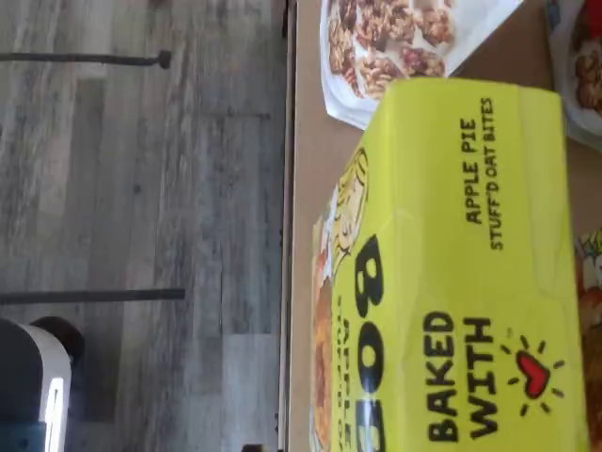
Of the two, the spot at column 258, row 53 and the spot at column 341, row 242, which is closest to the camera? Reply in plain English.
Comparing how far the spot at column 258, row 53 and the spot at column 341, row 242 are from the camera, the nearer is the spot at column 341, row 242.
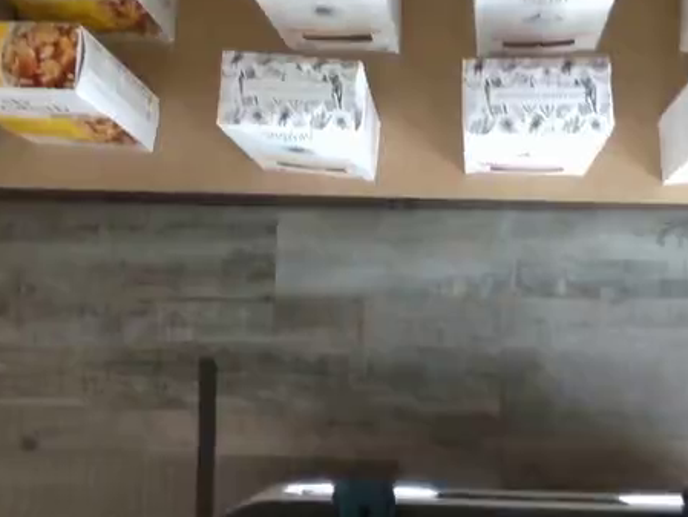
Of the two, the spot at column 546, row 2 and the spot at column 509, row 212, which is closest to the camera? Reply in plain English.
Comparing how far the spot at column 546, row 2 and the spot at column 509, row 212 are from the camera, the nearer is the spot at column 546, row 2.
